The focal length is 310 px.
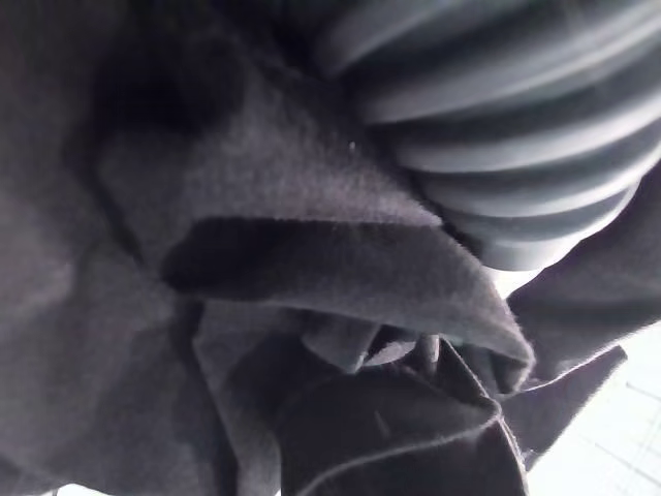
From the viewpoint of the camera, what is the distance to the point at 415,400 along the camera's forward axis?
6.7 cm

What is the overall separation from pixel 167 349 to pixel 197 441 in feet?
0.073

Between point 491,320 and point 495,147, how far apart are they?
3.3 cm

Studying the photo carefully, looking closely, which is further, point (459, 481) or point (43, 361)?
point (459, 481)

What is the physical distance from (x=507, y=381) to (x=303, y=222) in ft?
0.229

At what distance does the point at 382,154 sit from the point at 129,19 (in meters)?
0.045

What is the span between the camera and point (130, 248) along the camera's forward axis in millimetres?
58

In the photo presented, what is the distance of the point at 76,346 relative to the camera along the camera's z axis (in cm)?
5.6

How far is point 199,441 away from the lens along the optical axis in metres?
0.068

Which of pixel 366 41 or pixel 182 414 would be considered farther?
pixel 182 414

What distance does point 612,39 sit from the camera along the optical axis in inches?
1.40

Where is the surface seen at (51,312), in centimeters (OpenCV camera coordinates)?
(-4.8, 0.9, 5.2)

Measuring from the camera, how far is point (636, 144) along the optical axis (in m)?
0.046

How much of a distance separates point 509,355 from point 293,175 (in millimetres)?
57

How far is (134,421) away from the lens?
6.2cm

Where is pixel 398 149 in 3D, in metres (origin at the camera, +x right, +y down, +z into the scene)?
(0.012, -0.022, 0.063)

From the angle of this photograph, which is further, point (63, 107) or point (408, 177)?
point (408, 177)

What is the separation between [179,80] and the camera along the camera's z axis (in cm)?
4.8

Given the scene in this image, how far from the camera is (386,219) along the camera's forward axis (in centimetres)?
6.6

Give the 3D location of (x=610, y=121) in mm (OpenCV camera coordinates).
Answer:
(37, -19, 43)
